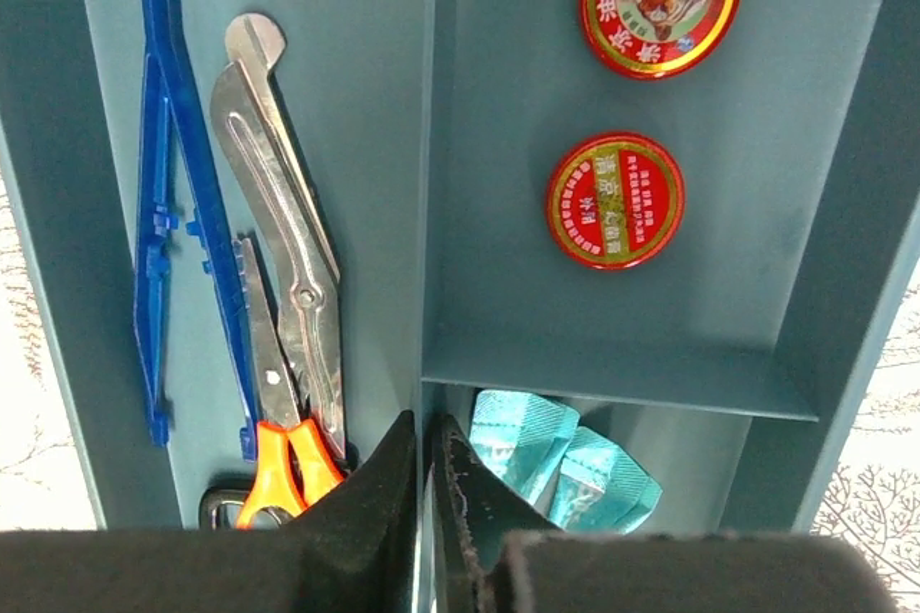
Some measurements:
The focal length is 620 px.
Is the lid @ x=615, y=197's width bigger than 5 centimetres?
Options: No | Yes
Answer: No
what's the real distance the tray @ x=708, y=351 to the lid @ x=615, y=197
Options: 7 centimetres | 4 centimetres | 18 centimetres | 11 centimetres
Answer: 4 centimetres
